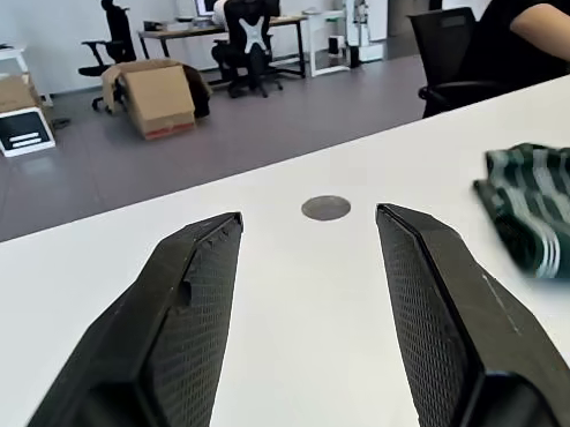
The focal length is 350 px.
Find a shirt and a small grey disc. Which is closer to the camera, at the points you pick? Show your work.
Shirt: at (564, 214), depth ~ 31.7 cm
Small grey disc: at (327, 207), depth ~ 40.9 cm
Comparison: 31.7 < 40.9
Closer: shirt
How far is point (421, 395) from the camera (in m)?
0.07
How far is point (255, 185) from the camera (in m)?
0.47
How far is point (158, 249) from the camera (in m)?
0.07
